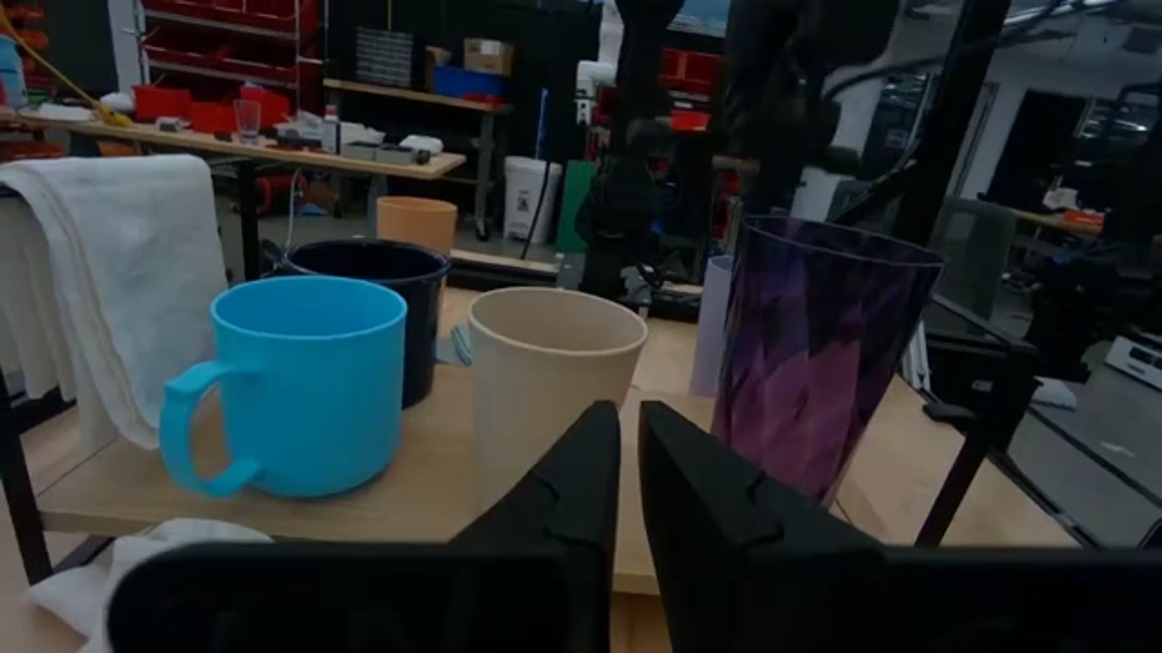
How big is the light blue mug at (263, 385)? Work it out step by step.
Physical span ≈ 9.9 cm
Edges: (170, 381), (400, 392)
Span in the image = sqrt((400 - 170)^2 + (392 - 381)^2) = 230 px
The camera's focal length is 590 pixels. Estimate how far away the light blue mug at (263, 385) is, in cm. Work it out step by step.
Depth = focal length * physical span / span in the image = 590 * 9.9 / 230 = 25.4 cm
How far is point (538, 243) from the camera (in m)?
5.283
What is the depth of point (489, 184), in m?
5.232
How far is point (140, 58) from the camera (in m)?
4.819
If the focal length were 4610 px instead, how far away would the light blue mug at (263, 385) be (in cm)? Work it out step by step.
Depth = focal length * physical span / span in the image = 4610 * 9.9 / 230 = 198.4 cm
